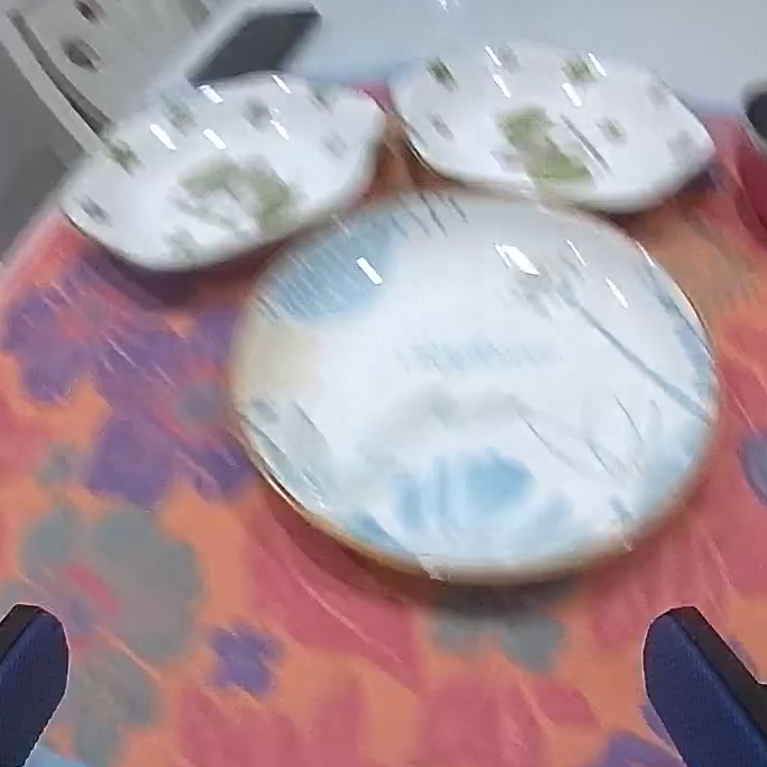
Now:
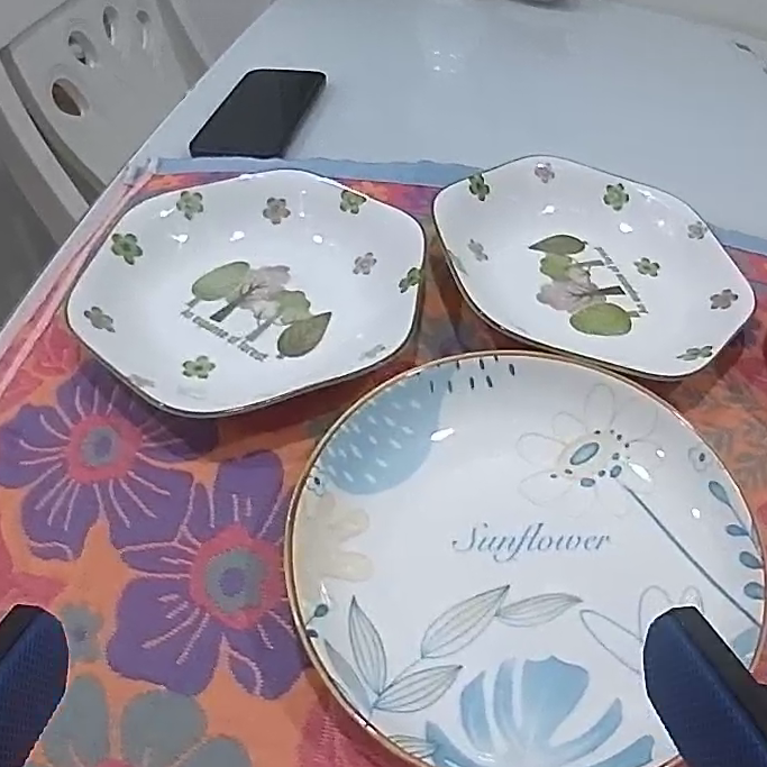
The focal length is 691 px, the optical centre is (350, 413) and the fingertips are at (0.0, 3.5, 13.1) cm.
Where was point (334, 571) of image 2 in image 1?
[283, 384]
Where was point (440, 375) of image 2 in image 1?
[390, 218]
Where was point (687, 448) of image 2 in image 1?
[639, 270]
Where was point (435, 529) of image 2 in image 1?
[382, 347]
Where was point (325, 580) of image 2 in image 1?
[274, 392]
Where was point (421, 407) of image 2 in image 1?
[372, 246]
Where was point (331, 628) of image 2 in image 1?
[278, 432]
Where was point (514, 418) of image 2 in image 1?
[464, 252]
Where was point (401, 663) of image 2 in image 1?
[342, 460]
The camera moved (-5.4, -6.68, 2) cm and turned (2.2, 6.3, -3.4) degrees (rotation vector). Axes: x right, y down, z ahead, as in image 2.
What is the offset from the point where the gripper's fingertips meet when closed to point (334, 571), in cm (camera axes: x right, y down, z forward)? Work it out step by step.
In image 1: (283, 384)
Lens distortion: small
With the camera's turn undone = (283, 384) rotated by (-2.2, -6.3, 3.4) degrees = (206, 404)
Parallax in y = 404 - 571 = -167 px
Pixels from centre = 404 - 413 = -9 px
Depth = (focal length × move down - pixels from centre × move ahead) / parallax = (691 × (-6.68) - (-9) × 2) / (-167) = (-4615.88 - (-18)) / (-167) = -4597.88 / (-167) = 27.5 cm
Right of the camera = (x - centre x) × depth / focal length = (334 - 350) × 27.5 / 691 = -0.6 cm
Down from the camera = (y - centre y) × depth / focal length = (571 - 413) × 27.5 / 691 = 6.3 cm
From the fingertips = (right, down, depth) - fingertips = (-0.6, 6.3, 27.5) - (0.0, 3.5, 13.1) = (-0.6, 2.8, 14.4) cm
Between the fingers? no
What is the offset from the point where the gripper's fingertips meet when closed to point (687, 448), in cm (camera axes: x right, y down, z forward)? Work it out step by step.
In image 1: (639, 270)
Lens distortion: too large to triangulate
Estimated depth ≈ 29.2 cm
Right of the camera ≈ 15.6 cm
Down from the camera ≈ 1.6 cm
From the fingertips = (right, down, depth) - fingertips = (15.6, 1.6, 29.2) - (0.0, 3.5, 13.1) = (15.6, -1.9, 16.1) cm
Between the fingers? no
